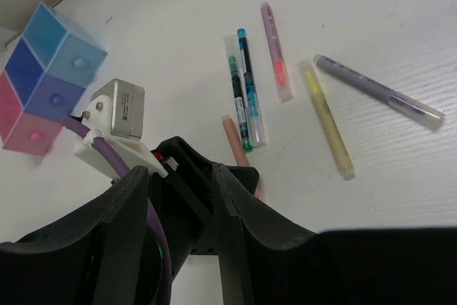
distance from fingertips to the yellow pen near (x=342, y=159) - 19 centimetres.
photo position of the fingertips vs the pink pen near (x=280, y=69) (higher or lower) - Lower.
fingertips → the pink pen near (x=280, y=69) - 23 centimetres.
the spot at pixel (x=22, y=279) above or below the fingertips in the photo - Below.
